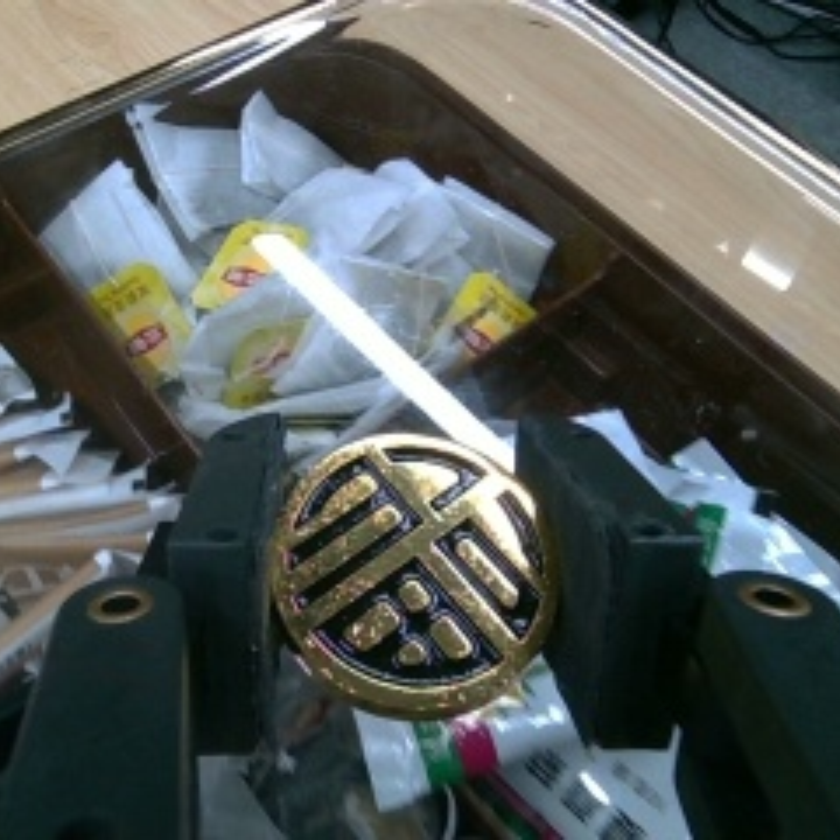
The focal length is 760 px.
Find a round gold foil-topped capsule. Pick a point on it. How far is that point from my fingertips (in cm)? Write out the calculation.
Where the fingertips would meet: at (394, 478), depth ≈ 11.2 cm
Round gold foil-topped capsule: at (411, 561), depth ≈ 8.0 cm
Ahead = object depth - fingertip depth = 8.0 - 11.2 = -3.2 cm
Right of the fingertips ≈ -0.1 cm
Down from the fingertips ≈ 0.6 cm
Total distance = √(ahead² + right² + down²) = √((-3.2)² + (-0.1)² + 0.6²) = 3.3 cm
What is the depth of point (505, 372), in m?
0.21
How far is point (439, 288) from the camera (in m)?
0.21
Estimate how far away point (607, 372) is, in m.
0.23
